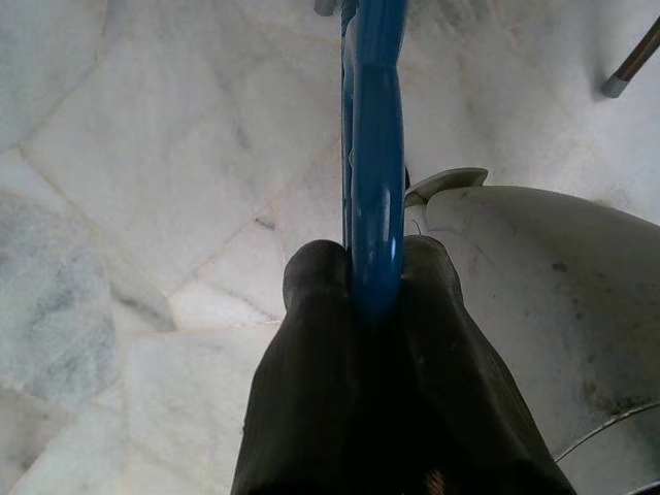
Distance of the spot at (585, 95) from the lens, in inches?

Close to 22.2 inches.

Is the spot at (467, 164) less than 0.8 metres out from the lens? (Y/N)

Y

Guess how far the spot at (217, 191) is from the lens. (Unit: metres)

That's 0.618 metres.

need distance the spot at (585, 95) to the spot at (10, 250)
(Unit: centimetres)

89.1 centimetres or so.

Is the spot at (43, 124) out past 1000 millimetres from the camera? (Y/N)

N

